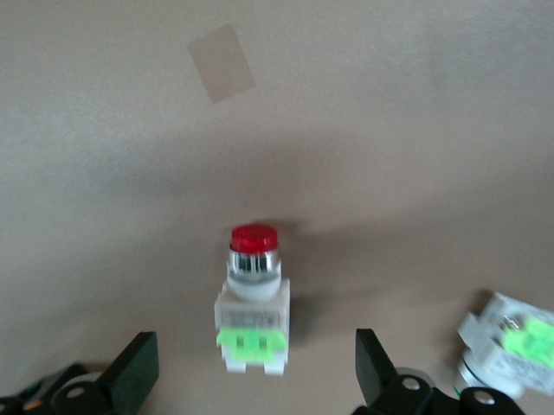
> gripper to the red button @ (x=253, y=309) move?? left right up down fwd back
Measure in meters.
left: 0.003, up: 0.012, forward: 0.006
